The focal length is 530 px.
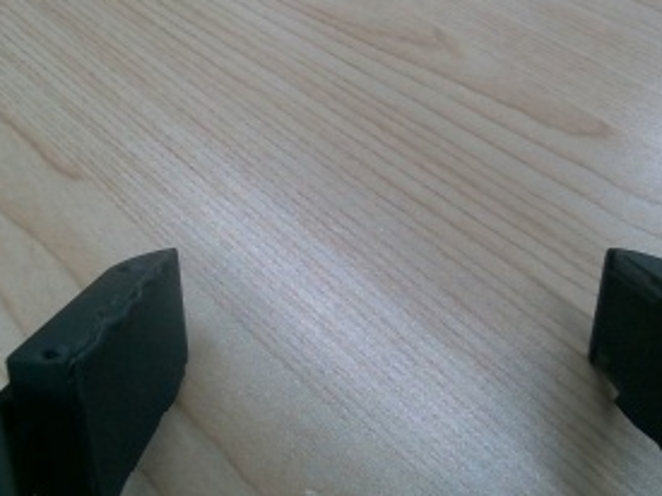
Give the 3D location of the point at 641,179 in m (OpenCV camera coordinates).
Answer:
(0.073, -0.016, 0.120)

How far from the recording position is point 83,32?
0.148 meters

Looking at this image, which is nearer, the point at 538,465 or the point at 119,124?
the point at 538,465

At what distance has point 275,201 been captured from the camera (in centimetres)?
12.0

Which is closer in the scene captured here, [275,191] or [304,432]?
[304,432]

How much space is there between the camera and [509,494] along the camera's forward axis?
89mm

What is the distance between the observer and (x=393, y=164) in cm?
12.4

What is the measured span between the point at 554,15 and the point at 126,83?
12.0 centimetres

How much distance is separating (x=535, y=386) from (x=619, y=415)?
0.62 inches

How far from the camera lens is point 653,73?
13.6 centimetres

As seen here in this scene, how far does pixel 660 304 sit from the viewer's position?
0.237ft

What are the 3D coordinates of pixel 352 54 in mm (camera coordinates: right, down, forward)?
(6, -52, 141)

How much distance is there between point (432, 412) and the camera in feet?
0.316

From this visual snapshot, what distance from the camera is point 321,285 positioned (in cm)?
10.9

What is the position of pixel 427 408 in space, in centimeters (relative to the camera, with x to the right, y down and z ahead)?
(1.8, 3.0, 9.7)

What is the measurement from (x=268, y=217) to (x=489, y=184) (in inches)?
2.02

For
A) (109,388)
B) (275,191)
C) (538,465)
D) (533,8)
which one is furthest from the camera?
(533,8)

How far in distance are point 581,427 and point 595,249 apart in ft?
0.127

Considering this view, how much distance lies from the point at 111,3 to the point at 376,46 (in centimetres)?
7.9

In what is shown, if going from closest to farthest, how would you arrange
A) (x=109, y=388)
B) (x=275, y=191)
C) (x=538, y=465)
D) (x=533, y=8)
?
(x=109, y=388) < (x=538, y=465) < (x=275, y=191) < (x=533, y=8)

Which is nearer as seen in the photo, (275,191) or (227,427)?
(227,427)

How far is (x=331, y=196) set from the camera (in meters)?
0.120
